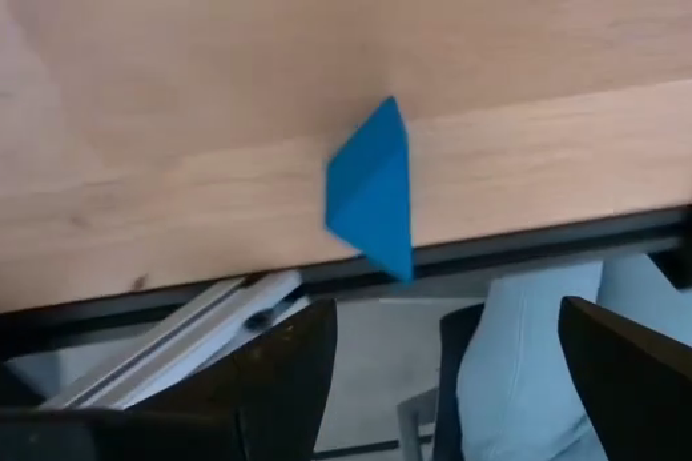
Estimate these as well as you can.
If the arm picks up the black rail located at (534, 247) and sets it down on the blue block located at (370, 185), is its sideways motion in the image leftward? Return JSON.
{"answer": "yes"}
If a robot mixed up left and right and fetched what it thought was the right one of the blue block located at (370, 185) and the black rail located at (534, 247) in this image, which would it bring, the blue block located at (370, 185) or the black rail located at (534, 247)? Return JSON.
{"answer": "the blue block"}
